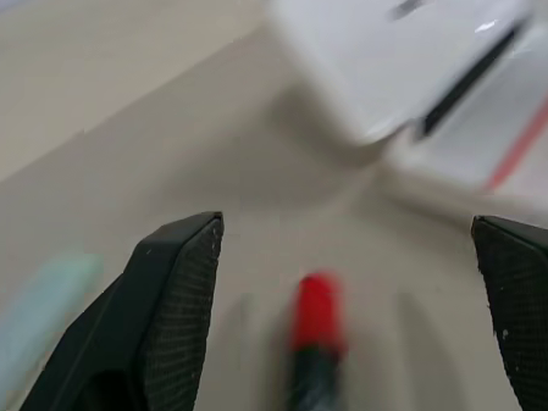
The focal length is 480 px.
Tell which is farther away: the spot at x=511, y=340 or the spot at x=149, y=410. the spot at x=511, y=340
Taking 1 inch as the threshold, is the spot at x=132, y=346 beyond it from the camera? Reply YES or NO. YES
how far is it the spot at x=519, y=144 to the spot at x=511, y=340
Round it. 8 inches
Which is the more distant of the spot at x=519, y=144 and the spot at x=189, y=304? the spot at x=519, y=144
